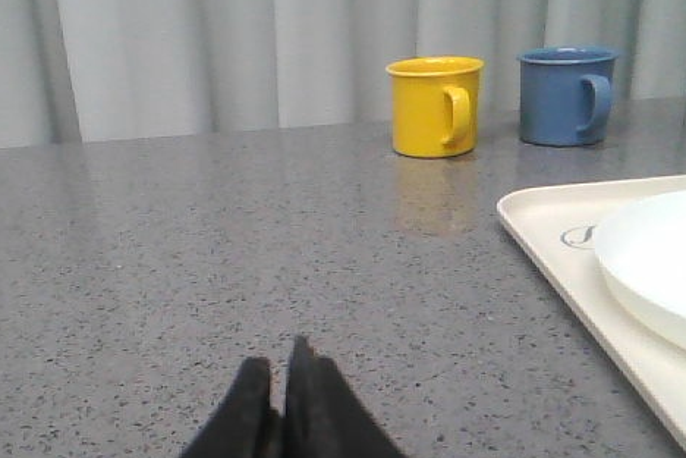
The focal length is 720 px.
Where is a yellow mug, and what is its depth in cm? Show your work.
Location: (434, 90)
Edges: (393, 107), (477, 107)
Span in the image = 477 − 393 = 84 px
True span ≈ 6.4 cm
Depth = focal length × true span / span in the image = 720 × 6.4 / 84 = 54.9 cm
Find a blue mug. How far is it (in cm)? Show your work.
Location: (565, 80)
Edges: (521, 96), (611, 96)
Span in the image = 611 − 521 = 90 px
True span ≈ 7.0 cm
Depth = focal length × true span / span in the image = 720 × 7.0 / 90 = 56.0 cm
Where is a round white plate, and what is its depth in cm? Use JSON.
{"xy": [676, 251], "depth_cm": 36.2}
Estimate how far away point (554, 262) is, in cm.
36.7
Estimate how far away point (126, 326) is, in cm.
34.3
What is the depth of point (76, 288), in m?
0.389
